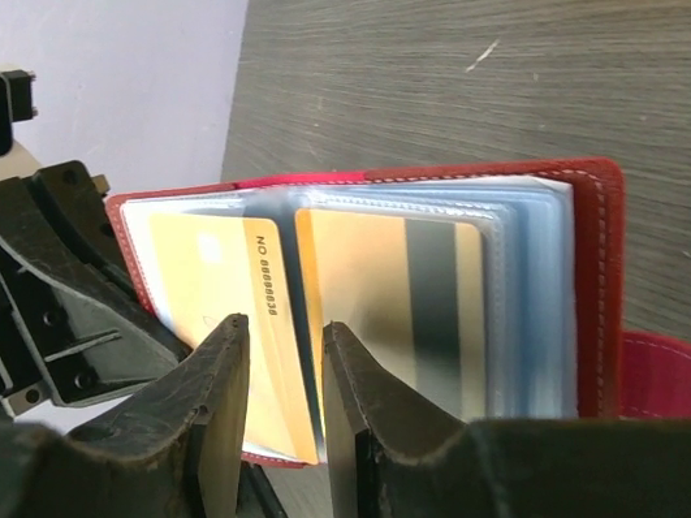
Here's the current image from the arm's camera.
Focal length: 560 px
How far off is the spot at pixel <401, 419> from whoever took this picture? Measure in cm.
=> about 7.8 centimetres
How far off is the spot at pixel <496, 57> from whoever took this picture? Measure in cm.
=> about 29.3 centimetres
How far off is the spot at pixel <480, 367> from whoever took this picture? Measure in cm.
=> about 13.2 centimetres
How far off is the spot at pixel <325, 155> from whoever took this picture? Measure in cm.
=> about 45.0 centimetres
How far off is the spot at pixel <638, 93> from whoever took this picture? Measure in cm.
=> about 22.6 centimetres
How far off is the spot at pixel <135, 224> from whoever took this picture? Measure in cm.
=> about 18.2 centimetres
